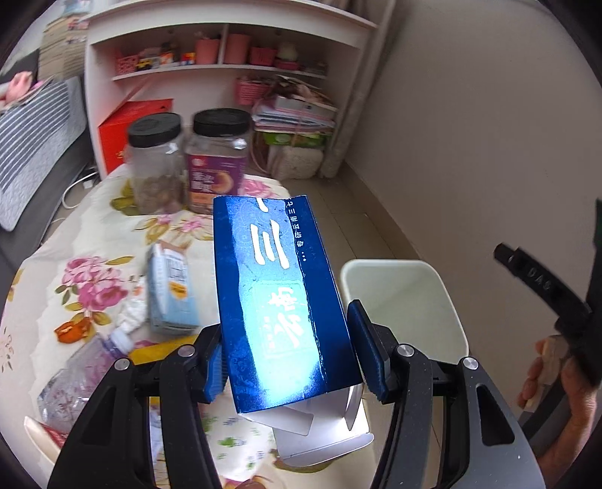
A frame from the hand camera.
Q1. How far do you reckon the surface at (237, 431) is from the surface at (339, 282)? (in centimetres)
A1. around 25.3 centimetres

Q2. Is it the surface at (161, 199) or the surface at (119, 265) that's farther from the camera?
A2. the surface at (161, 199)

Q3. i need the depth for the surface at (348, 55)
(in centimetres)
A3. around 66.8 centimetres

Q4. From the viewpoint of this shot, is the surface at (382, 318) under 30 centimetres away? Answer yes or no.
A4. no

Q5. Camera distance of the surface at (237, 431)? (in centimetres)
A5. around 15.1 centimetres

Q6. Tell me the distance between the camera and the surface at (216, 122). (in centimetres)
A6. around 27.6 centimetres

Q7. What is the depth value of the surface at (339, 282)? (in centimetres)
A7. around 34.8 centimetres

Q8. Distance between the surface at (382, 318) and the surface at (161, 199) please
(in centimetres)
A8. around 54.6 centimetres

